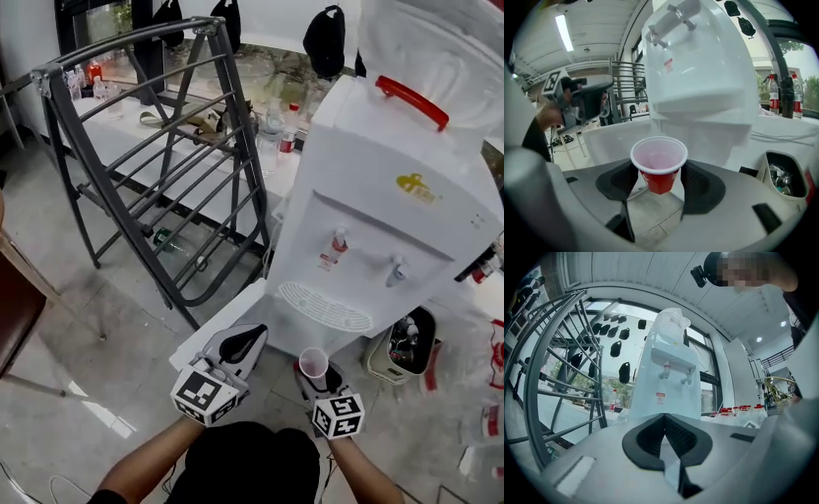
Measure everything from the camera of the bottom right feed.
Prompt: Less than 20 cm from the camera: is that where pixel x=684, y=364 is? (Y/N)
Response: N.

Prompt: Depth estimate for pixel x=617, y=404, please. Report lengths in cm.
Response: 69.9

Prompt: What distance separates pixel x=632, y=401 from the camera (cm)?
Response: 19.7

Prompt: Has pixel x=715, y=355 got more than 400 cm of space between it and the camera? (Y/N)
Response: N.

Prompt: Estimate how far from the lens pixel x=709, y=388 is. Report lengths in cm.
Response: 134.6

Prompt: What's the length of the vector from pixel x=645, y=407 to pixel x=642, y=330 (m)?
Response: 1.262

